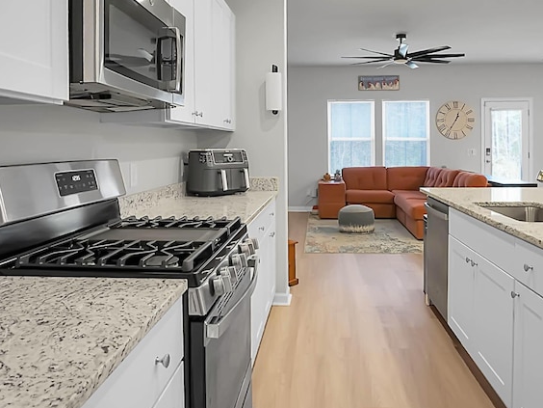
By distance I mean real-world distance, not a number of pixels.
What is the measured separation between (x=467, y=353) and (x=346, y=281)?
6.43 feet

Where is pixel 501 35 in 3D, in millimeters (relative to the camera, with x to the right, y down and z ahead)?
(3120, -2289, 7450)

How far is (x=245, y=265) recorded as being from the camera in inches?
78.2

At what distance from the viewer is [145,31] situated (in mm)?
2030

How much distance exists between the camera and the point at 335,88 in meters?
10.2

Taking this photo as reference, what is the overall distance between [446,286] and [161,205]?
1.82 meters

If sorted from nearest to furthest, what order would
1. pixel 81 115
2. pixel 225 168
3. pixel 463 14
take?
pixel 81 115, pixel 225 168, pixel 463 14

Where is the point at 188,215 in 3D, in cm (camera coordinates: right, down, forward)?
(-41, 6, 271)

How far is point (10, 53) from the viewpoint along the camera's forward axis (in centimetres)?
119

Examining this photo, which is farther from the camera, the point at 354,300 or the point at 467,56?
the point at 467,56

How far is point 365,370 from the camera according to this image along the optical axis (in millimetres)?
2950

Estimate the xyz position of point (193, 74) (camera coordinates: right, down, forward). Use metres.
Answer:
(-0.40, -0.66, 2.84)

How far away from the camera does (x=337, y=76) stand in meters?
10.1

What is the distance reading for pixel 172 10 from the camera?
232 cm

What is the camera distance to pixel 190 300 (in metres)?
1.41

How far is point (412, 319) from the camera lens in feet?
12.5

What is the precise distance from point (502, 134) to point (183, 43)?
881 centimetres

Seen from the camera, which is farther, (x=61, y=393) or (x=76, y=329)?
(x=76, y=329)

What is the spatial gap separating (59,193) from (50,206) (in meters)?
0.09

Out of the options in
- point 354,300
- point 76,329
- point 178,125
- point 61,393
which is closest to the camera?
point 61,393

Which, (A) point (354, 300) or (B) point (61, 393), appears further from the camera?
(A) point (354, 300)

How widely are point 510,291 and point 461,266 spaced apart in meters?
0.82

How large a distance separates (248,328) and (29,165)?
1.04 meters
